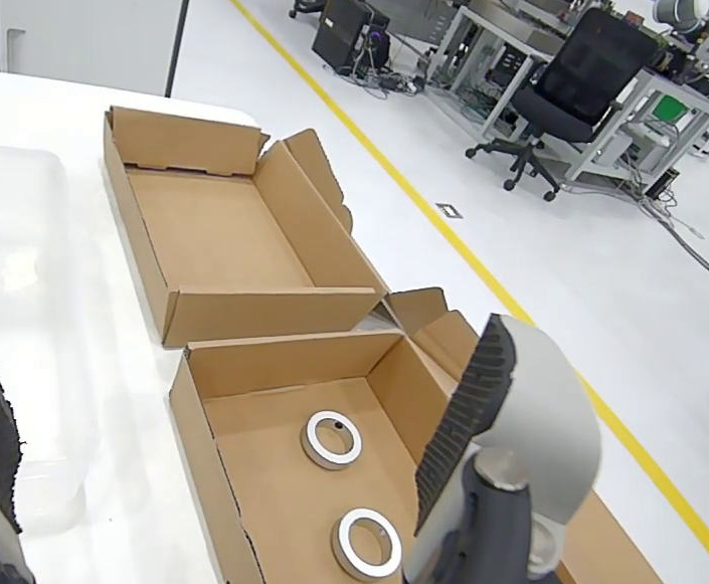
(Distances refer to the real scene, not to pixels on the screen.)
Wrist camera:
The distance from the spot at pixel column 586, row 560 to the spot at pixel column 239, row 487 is 15.2 in.
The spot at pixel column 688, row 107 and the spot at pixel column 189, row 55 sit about 149.3 in from each other.
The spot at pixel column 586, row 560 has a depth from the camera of 20.2 in.
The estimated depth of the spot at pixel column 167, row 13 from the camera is 39.1 in.
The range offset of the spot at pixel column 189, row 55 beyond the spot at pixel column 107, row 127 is 95.0 in.
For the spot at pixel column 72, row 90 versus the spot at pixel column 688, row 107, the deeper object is the spot at pixel column 688, row 107.
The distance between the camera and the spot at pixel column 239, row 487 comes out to 13.4 in.
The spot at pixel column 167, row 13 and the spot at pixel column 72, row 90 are 17.2 in apart.
